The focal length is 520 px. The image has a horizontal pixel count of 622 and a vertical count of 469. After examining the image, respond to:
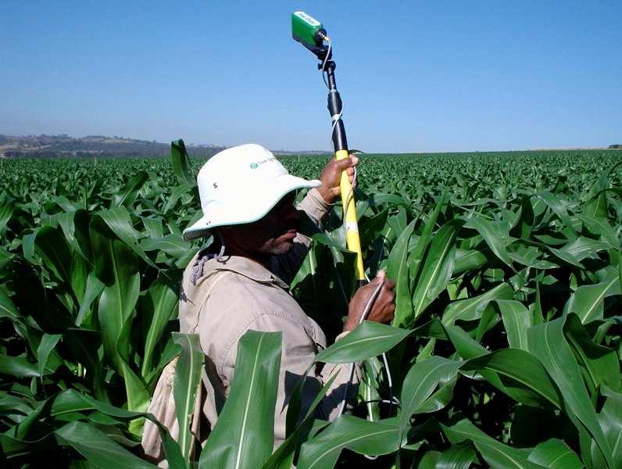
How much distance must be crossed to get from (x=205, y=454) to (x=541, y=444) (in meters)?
0.78

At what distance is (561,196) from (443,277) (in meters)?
1.83

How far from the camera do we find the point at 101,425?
1.70 m

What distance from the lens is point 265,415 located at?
1173mm

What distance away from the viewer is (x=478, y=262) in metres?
2.12

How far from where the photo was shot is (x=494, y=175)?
39.9 feet

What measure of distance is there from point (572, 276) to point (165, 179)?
31.4 feet

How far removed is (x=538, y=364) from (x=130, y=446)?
1439 millimetres

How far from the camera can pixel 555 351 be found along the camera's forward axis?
1.13m

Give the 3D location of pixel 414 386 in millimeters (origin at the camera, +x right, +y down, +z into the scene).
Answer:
(224, 329, 1122)

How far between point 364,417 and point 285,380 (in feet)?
2.10

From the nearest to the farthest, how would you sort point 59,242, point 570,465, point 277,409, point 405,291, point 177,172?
point 570,465
point 277,409
point 405,291
point 59,242
point 177,172

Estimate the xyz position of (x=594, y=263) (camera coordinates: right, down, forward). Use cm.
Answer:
(118, 12, 216)

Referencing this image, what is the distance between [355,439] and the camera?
1.25 m

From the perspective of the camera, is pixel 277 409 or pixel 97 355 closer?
pixel 277 409

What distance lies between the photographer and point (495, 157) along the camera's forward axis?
4206cm

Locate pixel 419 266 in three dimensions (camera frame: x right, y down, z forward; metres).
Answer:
(0.41, 0.12, 1.97)

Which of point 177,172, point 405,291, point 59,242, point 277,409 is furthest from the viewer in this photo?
point 177,172

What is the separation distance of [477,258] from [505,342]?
552mm

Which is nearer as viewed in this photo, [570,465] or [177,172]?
[570,465]

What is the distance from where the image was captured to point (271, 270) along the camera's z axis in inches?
86.6

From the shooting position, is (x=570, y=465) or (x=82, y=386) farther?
(x=82, y=386)

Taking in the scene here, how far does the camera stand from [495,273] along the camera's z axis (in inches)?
99.8
